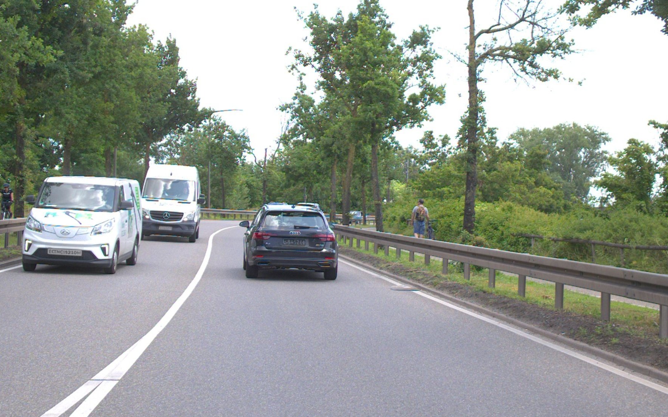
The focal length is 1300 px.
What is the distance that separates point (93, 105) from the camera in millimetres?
47888

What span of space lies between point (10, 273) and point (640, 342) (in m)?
13.6

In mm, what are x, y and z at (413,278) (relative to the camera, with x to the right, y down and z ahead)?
(1559, 1353, 25487)

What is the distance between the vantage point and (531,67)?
26.0 m

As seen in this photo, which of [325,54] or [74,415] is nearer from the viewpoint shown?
[74,415]

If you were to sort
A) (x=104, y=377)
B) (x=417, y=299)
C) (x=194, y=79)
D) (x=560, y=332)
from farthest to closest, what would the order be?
(x=194, y=79) > (x=417, y=299) > (x=560, y=332) > (x=104, y=377)

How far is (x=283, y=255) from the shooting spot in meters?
23.8

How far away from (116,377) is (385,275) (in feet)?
53.2

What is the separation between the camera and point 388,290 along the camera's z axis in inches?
864

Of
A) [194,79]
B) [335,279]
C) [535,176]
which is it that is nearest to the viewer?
[335,279]

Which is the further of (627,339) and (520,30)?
(520,30)

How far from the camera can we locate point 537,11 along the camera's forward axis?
88.4 feet

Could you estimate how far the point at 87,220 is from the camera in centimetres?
2510

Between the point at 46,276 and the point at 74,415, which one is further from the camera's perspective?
the point at 46,276

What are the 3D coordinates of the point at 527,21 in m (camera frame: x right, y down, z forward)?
(4.05, -3.90, 27.23)

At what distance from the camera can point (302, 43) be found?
4946 cm

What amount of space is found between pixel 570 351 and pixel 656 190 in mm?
20673

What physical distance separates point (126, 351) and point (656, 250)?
15.4 metres

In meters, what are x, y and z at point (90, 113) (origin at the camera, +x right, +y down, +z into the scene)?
(-8.93, -3.45, 47.54)

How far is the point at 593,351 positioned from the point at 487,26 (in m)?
14.9

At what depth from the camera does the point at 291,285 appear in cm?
2298

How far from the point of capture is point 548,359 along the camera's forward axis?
1273 centimetres

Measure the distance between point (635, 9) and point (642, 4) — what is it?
17 cm
